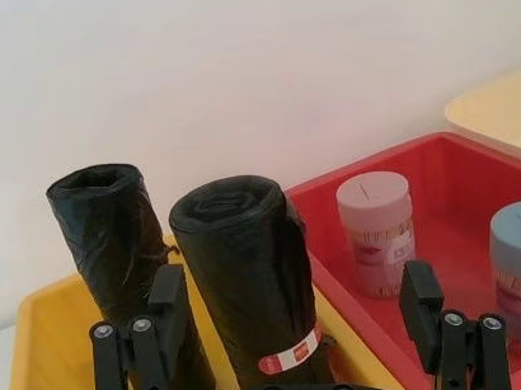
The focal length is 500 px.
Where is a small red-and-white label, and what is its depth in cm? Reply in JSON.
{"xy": [285, 361], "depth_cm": 22.5}
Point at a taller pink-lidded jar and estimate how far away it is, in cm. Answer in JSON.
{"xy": [375, 208], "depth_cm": 33.0}
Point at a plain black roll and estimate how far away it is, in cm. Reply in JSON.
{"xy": [236, 228], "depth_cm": 18.7}
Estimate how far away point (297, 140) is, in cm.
46.7
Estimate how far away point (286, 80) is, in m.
0.436
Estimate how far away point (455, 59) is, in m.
0.486
